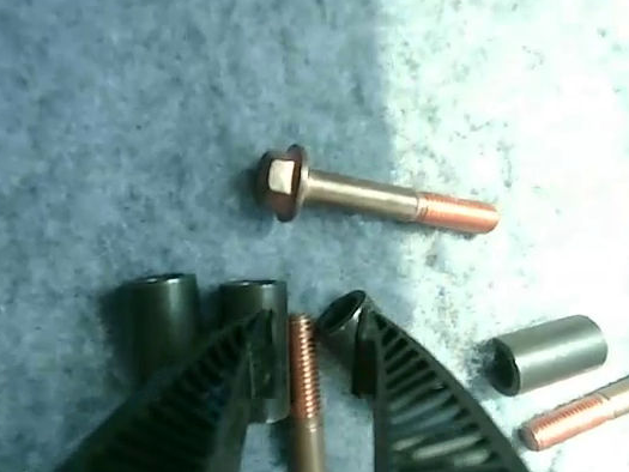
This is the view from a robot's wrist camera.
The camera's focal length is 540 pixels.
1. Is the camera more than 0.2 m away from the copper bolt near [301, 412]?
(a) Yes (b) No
(b)
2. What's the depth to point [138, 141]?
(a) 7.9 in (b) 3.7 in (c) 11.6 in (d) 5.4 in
(d)
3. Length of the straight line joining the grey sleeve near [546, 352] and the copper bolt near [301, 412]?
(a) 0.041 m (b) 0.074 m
(b)
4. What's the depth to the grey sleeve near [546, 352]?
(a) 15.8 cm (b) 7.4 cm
(a)
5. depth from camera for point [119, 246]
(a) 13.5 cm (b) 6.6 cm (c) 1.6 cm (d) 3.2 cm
(a)
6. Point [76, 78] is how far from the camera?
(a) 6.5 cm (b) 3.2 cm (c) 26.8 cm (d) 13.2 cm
(d)
